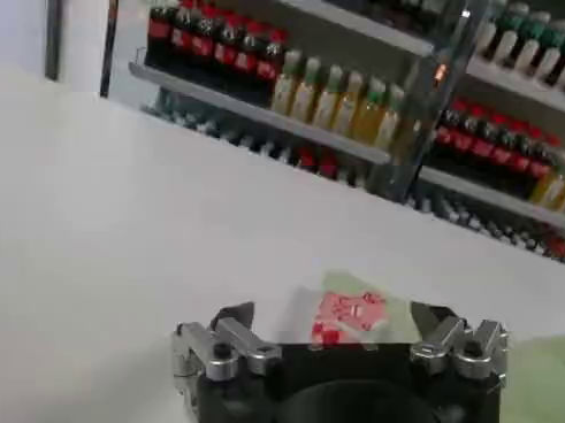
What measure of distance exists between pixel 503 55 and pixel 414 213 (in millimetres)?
906

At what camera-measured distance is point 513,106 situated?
1416 millimetres

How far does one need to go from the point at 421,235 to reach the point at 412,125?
75.6 centimetres

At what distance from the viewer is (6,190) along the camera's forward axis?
30.7 cm

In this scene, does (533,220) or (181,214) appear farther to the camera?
(533,220)

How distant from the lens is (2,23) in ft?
6.049

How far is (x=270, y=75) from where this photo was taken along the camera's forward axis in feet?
3.995

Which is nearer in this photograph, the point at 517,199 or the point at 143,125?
the point at 143,125

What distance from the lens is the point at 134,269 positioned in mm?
267

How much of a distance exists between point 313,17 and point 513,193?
95.4 cm

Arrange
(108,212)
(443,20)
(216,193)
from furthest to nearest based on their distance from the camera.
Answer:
(443,20) > (216,193) > (108,212)

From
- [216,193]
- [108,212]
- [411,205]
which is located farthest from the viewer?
[411,205]

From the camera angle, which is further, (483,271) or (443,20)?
(443,20)

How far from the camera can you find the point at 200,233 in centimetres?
33.3

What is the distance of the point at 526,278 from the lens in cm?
46.9

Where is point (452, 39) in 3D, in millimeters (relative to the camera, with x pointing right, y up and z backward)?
(485, 490, -1045)

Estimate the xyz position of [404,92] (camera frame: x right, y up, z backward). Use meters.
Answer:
(0.400, 0.389, -1.215)

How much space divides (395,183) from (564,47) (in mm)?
685

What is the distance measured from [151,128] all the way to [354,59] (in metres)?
1.089

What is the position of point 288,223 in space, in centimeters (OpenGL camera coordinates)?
(0.7, -1.3, -40.2)

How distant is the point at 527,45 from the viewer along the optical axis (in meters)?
1.120

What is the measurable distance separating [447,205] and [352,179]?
14.44 inches

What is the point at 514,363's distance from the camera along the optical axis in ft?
0.971
